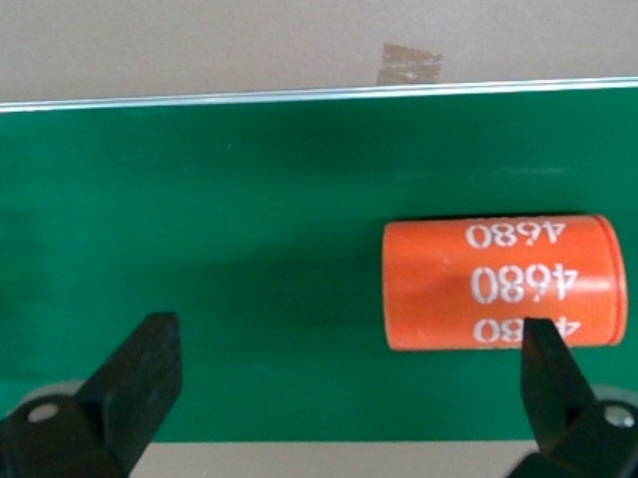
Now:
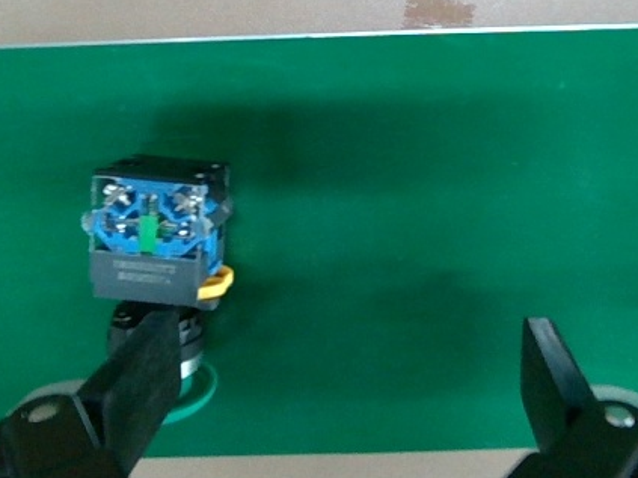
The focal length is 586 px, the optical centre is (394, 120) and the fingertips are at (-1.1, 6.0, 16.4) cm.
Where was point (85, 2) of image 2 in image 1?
[109, 57]
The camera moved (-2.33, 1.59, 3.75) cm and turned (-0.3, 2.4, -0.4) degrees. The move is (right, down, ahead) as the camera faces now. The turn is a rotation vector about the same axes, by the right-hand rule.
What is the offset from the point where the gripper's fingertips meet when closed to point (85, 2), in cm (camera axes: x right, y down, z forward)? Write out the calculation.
Match in image 1: (109, 57)
Lens distortion: small
Corrected for the turn = (109, 57) rotated by (0.3, -2.4, 0.4) degrees = (78, 50)
Shift in y = 50 − 2 = 48 px
Pixels from centre = 50 − 120 = -70 px
Depth = (focal length × move down − pixels from centre × move ahead) ÷ shift = (586 × 1.59 − (-70) × 3.75) ÷ 48 = (931.74 − (-262.5)) ÷ 48 = 1194.24 ÷ 48 = 24.9 cm
Right of the camera = (x − centre x) × depth ÷ focal length = (85 − 394) × 24.9 ÷ 586 = -13.1 cm
Down from the camera = (y − centre y) × depth ÷ focal length = (2 − 120) × 24.9 ÷ 586 = -5.0 cm
Offset = (right, down, depth) − fingertips = (-13.1, -5.0, 24.9) − (-1.1, 6.0, 16.4) = (-12.0, -11.0, 8.5) cm
Between the fingers? no
